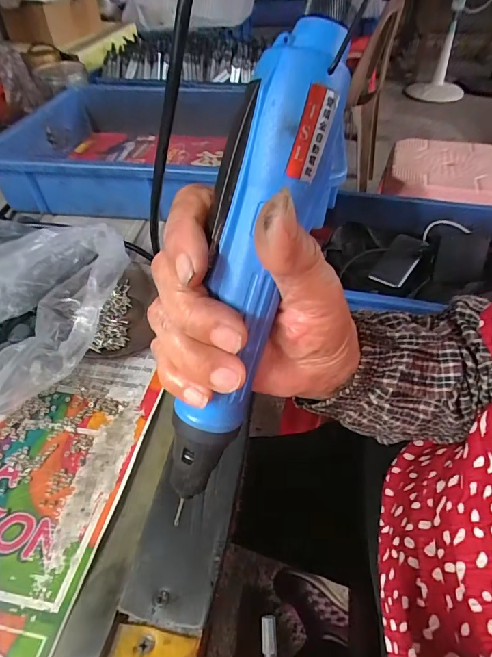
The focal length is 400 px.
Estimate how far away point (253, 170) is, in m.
0.155
